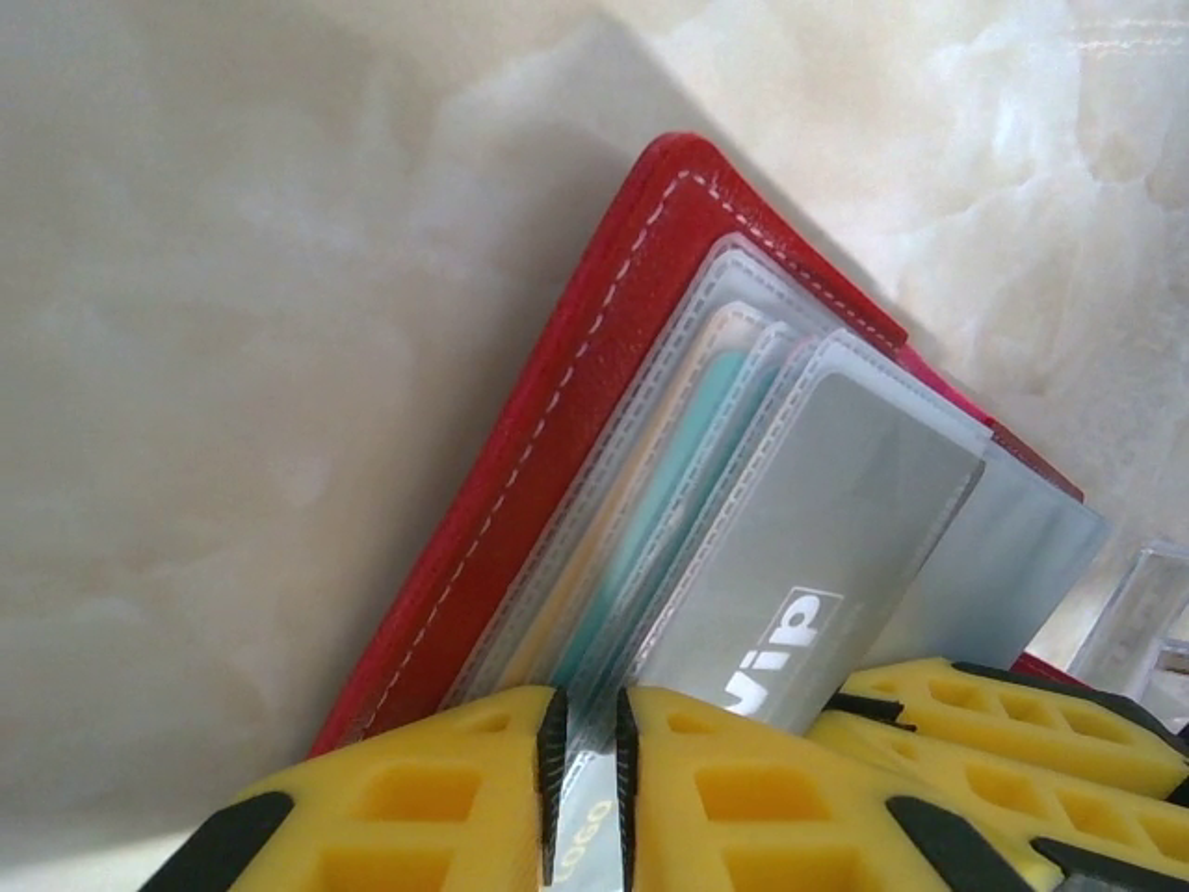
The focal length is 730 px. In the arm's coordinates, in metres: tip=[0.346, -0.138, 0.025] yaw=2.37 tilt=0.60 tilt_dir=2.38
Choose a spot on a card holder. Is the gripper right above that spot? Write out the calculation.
Card holder: at (541, 428)
Spot straight below the gripper: (588, 719)
Offset right in the picture: about -0.007 m
Offset up in the picture: about 0.043 m
Picture right, in the arm's axes = (cos(yaw), sin(yaw)) = (cos(2.37), sin(2.37)) = (-0.717, 0.697)
Picture up, in the arm's axes = (-sin(yaw), cos(yaw)) = (-0.697, -0.717)
Move = offset right * picture right + offset up * picture up = -0.007 * (-0.717, 0.697) + 0.043 * (-0.697, -0.717) = (-0.025, -0.036) m
Goal = tip + move = (0.346, -0.138) + (-0.025, -0.036) = (0.321, -0.174) m
Length of the move = sqrt((-0.025)^2 + (-0.036)^2) = 0.044 m
Lined up (within 0.02 m)? 0.044 >= 0.02, so no
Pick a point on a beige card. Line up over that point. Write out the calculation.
Beige card: at (580, 560)
Spot straight below the gripper: (588, 719)
Offset right in the picture: about -0.003 m
Offset up in the picture: about 0.026 m
Picture right, in the arm's axes = (cos(yaw), sin(yaw)) = (cos(2.37), sin(2.37)) = (-0.717, 0.697)
Picture up, in the arm's axes = (-sin(yaw), cos(yaw)) = (-0.697, -0.717)
Move = offset right * picture right + offset up * picture up = -0.003 * (-0.717, 0.697) + 0.026 * (-0.697, -0.717) = (-0.016, -0.021) m
Goal = tip + move = (0.346, -0.138) + (-0.016, -0.021) = (0.330, -0.159) m
Length of the move = sqrt((-0.016)^2 + (-0.021)^2) = 0.026 m
Lined up already (within 0.02 m)? 0.026 >= 0.02, so no
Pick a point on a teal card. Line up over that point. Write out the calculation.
Teal card: at (660, 504)
Spot straight below the gripper: (588, 719)
Offset right in the picture: about 0.006 m
Offset up in the picture: about 0.031 m
Picture right, in the arm's axes = (cos(yaw), sin(yaw)) = (cos(2.37), sin(2.37)) = (-0.717, 0.697)
Picture up, in the arm's axes = (-sin(yaw), cos(yaw)) = (-0.697, -0.717)
Move = offset right * picture right + offset up * picture up = 0.006 * (-0.717, 0.697) + 0.031 * (-0.697, -0.717) = (-0.026, -0.018) m
Goal = tip + move = (0.346, -0.138) + (-0.026, -0.018) = (0.320, -0.156) m
Length of the move = sqrt((-0.026)^2 + (-0.018)^2) = 0.032 m
Lined up already (within 0.02 m)? 0.032 >= 0.02, so no
